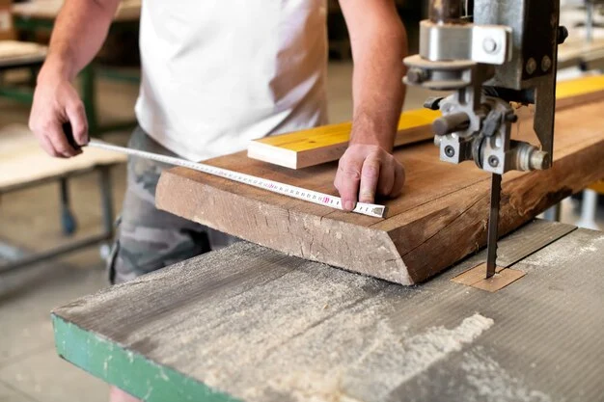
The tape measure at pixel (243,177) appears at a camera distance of 2.053 metres.
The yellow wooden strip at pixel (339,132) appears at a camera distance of 2.241 metres.
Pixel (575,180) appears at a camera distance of 2.253 metres.
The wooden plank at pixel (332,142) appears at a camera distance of 2.160 metres.
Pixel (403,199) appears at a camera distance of 1.986 metres.
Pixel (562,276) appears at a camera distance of 1.892 metres.
